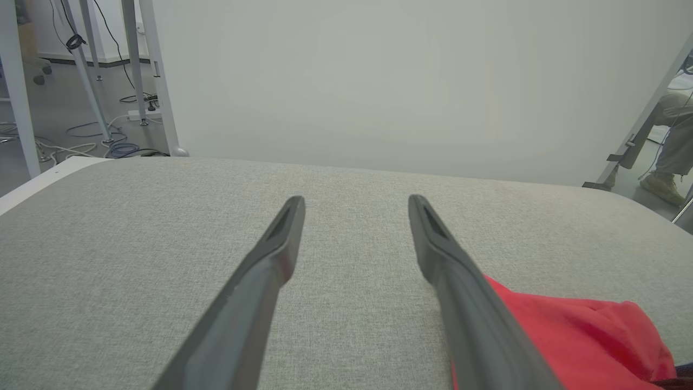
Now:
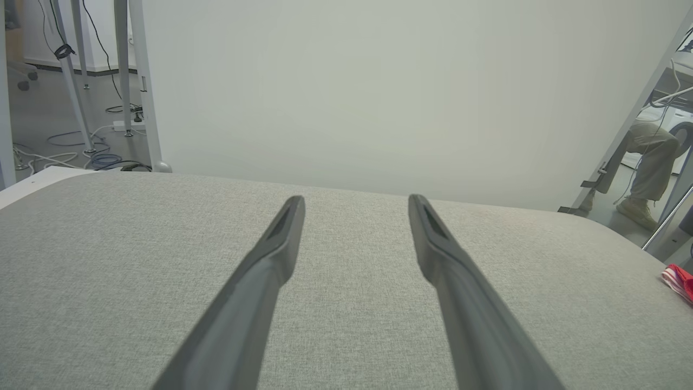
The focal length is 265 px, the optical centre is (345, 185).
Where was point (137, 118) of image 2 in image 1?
[151, 107]
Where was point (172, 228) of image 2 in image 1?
[197, 209]
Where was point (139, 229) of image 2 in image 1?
[165, 212]
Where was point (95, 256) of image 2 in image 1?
[124, 238]
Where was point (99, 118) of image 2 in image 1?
[114, 108]
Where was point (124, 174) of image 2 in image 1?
[144, 159]
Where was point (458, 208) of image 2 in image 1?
[481, 185]
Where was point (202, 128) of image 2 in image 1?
[216, 112]
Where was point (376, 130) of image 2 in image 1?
[392, 108]
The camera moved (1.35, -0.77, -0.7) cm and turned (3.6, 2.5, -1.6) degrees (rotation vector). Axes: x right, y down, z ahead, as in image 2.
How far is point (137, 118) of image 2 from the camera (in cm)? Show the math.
Same point in image 1: (151, 107)
Lens distortion: small
Corrected for the turn = (151, 107) rotated by (-3.6, -2.5, 1.6) degrees = (138, 117)
Shift in x = 138 − 137 = 1 px, too small to triangulate
Depth by eye ≈ 137.9 cm
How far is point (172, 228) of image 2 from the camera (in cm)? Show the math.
Same point in image 1: (197, 209)
Lens distortion: small
Corrected for the turn = (197, 209) rotated by (-3.6, -2.5, 1.6) degrees = (179, 222)
Shift in x = 179 − 172 = 7 px, too small to triangulate
Depth by eye ≈ 31.1 cm
